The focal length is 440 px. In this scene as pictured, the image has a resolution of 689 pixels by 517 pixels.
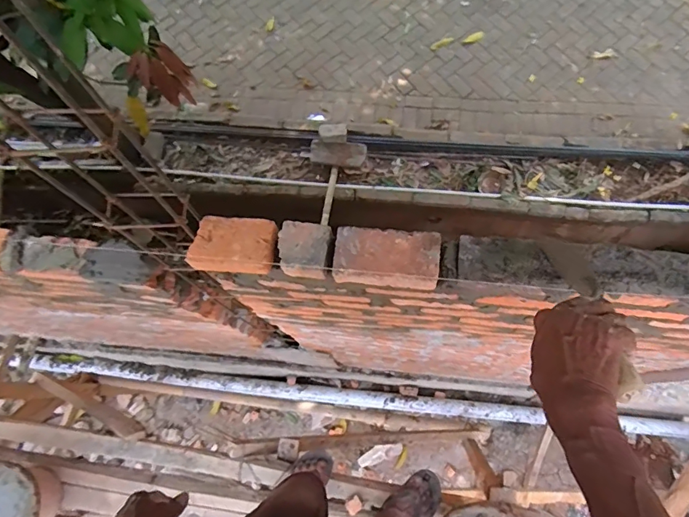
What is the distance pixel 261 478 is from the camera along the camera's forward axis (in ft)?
4.089

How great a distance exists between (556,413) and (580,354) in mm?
59

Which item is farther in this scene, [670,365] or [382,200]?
[382,200]

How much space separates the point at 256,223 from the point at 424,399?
2.069 m

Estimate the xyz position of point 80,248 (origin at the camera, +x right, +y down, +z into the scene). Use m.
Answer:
(-0.500, -0.018, 0.902)

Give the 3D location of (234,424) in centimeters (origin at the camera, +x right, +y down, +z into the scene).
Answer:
(-63.6, 97.7, 269.0)

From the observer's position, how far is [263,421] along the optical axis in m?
2.655

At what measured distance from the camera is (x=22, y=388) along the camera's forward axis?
1788mm

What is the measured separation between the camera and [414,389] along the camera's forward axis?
2497 millimetres

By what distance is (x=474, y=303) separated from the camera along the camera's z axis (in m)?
0.745

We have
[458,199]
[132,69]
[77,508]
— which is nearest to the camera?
[77,508]

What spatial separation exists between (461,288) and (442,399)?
6.603ft

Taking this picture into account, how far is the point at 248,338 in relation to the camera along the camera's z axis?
1660mm

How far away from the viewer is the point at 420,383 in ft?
8.080

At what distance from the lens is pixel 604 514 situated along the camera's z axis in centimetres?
31.5

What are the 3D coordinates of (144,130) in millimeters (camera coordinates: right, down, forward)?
(-806, -522, 1896)

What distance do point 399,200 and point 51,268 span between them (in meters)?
2.176

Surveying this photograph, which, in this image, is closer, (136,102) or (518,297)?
(518,297)

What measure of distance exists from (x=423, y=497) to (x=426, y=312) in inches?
22.70

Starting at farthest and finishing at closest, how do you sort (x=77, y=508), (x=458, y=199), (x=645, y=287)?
1. (x=458, y=199)
2. (x=77, y=508)
3. (x=645, y=287)

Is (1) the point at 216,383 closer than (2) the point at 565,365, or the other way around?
(2) the point at 565,365

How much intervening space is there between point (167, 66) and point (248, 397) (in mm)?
1762

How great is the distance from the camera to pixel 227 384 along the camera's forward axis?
2603 mm
